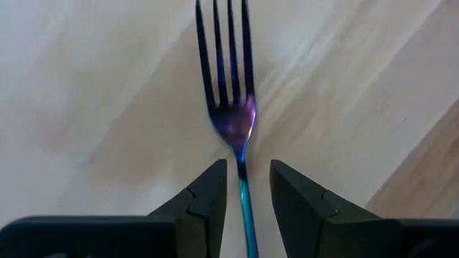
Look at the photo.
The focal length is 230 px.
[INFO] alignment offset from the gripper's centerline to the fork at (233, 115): 0.9 centimetres left, then 2.4 centimetres up
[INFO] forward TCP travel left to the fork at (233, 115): 1.4 centimetres
